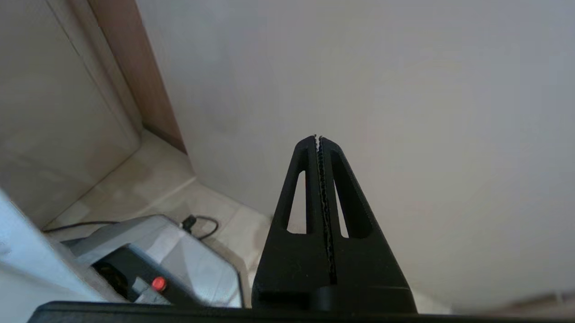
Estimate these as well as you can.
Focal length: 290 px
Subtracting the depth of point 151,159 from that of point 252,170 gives -27 cm.
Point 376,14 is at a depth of 33 cm.
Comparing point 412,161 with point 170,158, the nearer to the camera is point 412,161.
